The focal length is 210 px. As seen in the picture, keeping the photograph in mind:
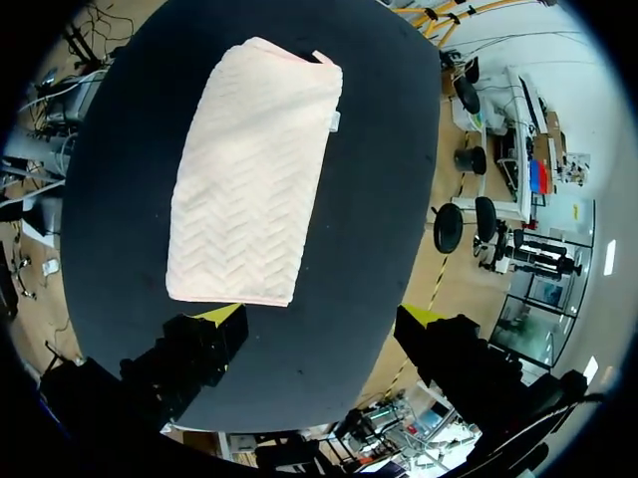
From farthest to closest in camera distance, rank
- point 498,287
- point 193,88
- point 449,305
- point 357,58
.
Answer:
point 498,287
point 449,305
point 357,58
point 193,88

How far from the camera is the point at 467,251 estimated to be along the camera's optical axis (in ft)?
6.133

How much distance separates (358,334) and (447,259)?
170.1 cm

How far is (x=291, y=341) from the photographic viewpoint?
31.9 centimetres

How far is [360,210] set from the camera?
332 millimetres

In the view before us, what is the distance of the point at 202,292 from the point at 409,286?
5.138 feet

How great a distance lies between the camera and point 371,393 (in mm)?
1616

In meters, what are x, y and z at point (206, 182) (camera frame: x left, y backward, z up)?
(0.133, -0.207, 0.062)

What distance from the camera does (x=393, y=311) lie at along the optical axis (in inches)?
16.01

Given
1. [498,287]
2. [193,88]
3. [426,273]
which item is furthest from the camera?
[498,287]

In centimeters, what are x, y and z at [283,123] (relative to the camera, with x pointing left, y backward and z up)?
(5.0, -22.8, 13.9)

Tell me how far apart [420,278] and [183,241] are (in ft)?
5.519

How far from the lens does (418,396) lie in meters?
2.133

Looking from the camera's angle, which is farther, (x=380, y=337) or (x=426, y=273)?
(x=426, y=273)

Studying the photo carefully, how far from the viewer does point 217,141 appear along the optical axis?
204 mm

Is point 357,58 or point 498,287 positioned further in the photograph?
point 498,287

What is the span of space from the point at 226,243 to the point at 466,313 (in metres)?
2.920

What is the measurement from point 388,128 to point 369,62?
0.149 metres

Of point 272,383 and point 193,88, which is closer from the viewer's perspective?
point 193,88

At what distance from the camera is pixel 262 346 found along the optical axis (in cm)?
29.9

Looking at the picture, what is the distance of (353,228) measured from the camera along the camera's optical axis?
1.087 feet

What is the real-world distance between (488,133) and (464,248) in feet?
5.212

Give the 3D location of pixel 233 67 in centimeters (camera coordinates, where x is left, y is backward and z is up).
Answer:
(11.3, -18.0, 21.4)
